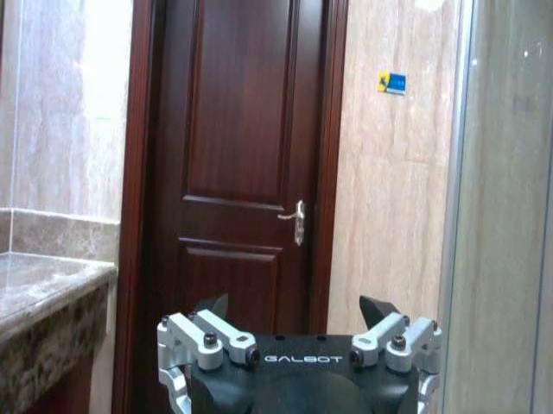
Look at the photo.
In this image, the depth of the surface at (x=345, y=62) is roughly 114.5 cm.
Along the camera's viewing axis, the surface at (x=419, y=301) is 117.9 cm out.
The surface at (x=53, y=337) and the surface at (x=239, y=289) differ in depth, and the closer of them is the surface at (x=53, y=337).
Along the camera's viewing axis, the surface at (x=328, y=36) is 114.8 cm out.
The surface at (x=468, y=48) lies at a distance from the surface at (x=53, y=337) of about 165.5 cm.
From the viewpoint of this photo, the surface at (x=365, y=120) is 115.5 cm away.
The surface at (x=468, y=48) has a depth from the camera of 116.9 cm.
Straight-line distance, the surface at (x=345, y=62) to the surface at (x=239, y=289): 83.7 cm.
